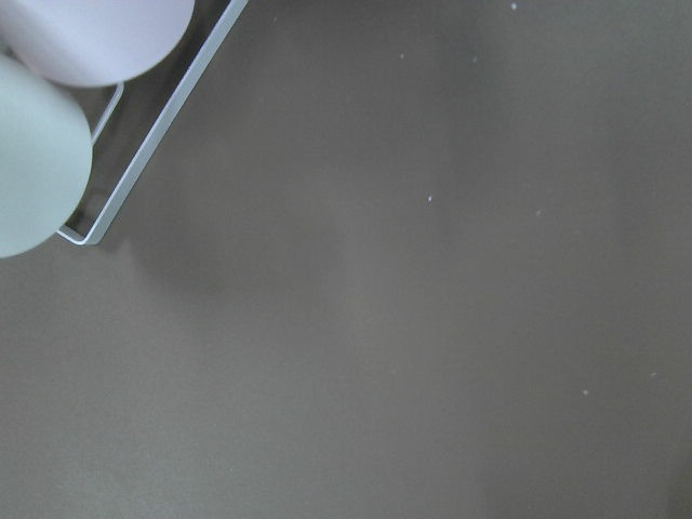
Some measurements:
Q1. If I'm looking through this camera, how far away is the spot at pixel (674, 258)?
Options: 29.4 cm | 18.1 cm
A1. 29.4 cm

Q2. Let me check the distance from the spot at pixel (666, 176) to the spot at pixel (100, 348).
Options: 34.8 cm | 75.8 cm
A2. 34.8 cm

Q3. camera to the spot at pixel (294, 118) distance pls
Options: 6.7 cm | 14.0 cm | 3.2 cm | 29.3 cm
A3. 29.3 cm

